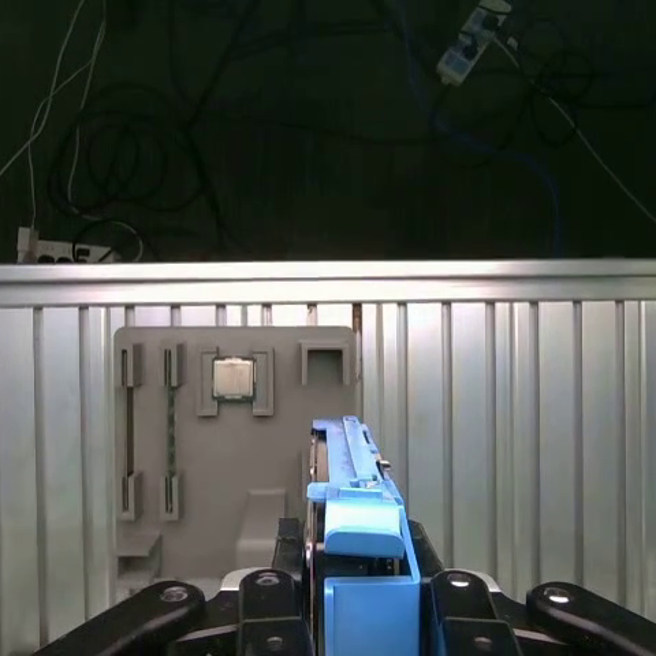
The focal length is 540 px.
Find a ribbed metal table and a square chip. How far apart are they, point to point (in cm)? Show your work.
Ribbed metal table: pixel (537, 412), depth ≈ 48.6 cm
Square chip: pixel (234, 376), depth ≈ 45.6 cm
Difference across the image ≈ 27.1 cm
Depth difference = 48.6 - 45.6 = 3.0 cm
Total distance = √(difference across the image² + depth difference²) = √(27.1² + 3.0²) = 27.3 cm
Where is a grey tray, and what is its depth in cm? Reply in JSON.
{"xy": [237, 466], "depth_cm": 46.7}
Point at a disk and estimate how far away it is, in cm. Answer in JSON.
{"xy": [347, 472], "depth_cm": 16.8}
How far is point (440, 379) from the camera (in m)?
0.483
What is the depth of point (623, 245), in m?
1.341
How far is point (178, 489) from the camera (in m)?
0.450
